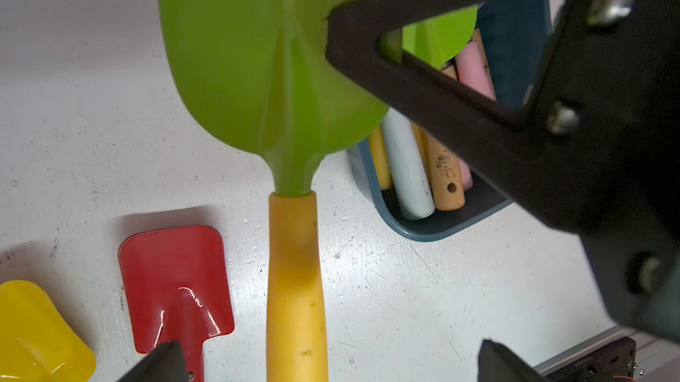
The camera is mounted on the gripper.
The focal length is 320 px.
**Question:** In this wrist-cam shot, is the green shovel @ (281,88) on the left or the right side of the fingers?
**Answer:** Left.

**Question:** From the fingertips, how far forward (along the gripper axis) is the green shovel @ (281,88)?
**Answer:** ~1.6in.

